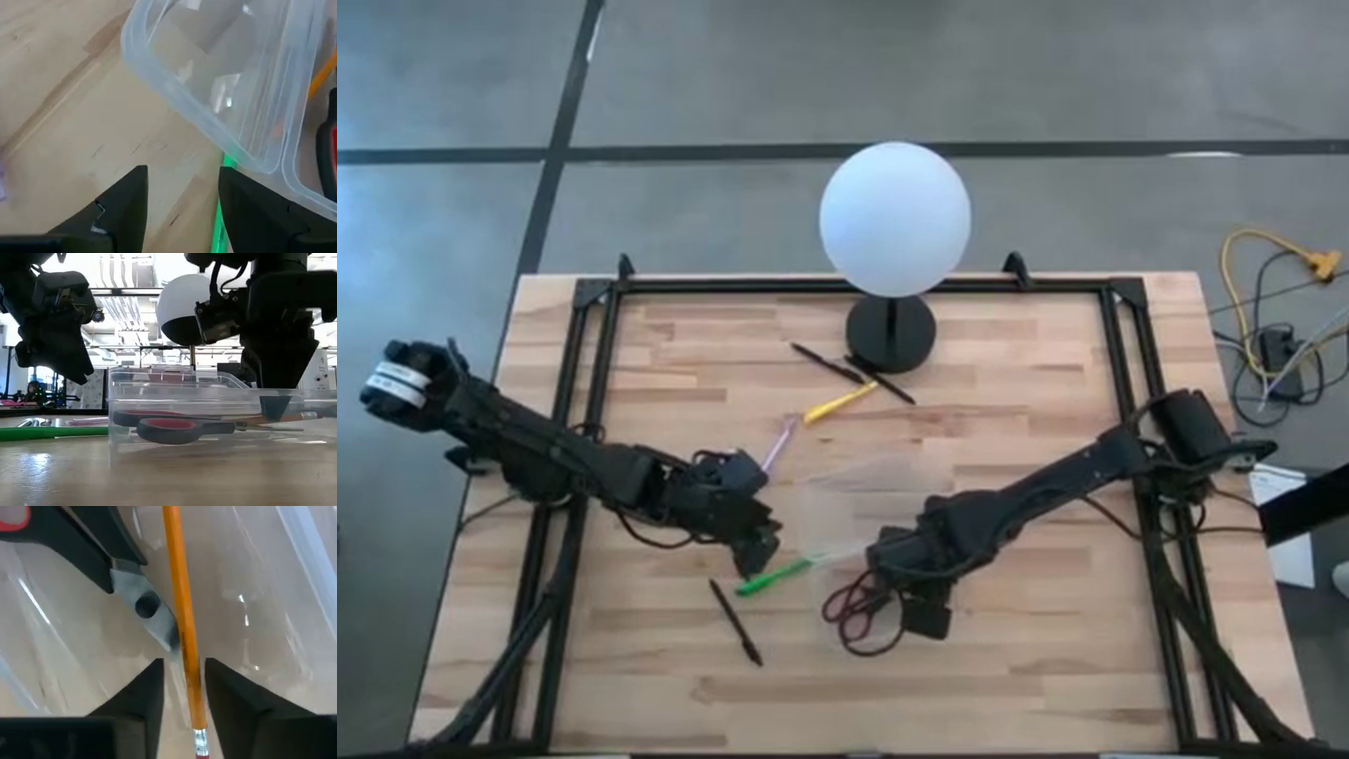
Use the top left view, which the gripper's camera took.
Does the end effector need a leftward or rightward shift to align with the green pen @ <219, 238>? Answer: Right, judging by the image.
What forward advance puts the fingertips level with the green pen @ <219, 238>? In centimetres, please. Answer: About 4.7 centimetres along the axis.
